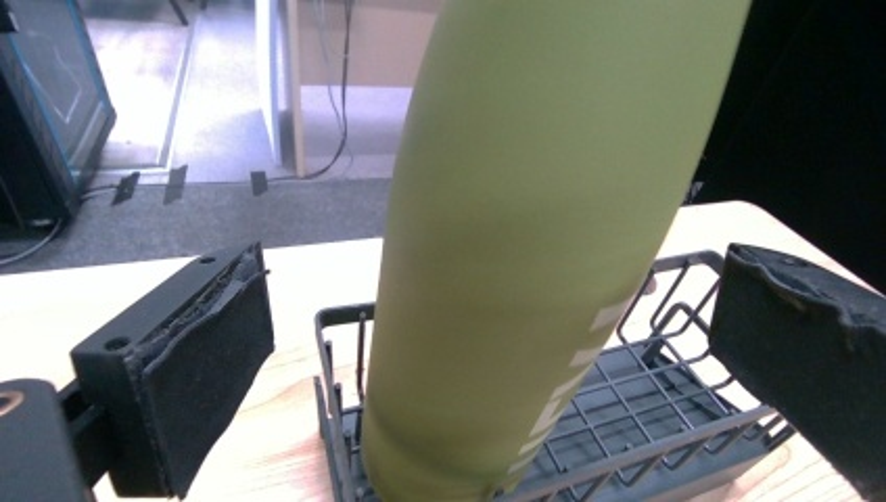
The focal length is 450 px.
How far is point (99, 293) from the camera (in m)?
0.308
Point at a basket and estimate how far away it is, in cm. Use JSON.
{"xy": [638, 408], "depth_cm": 24.8}
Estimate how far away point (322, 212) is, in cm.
144.8
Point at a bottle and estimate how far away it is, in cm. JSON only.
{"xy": [523, 241], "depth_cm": 8.7}
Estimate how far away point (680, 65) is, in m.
0.073
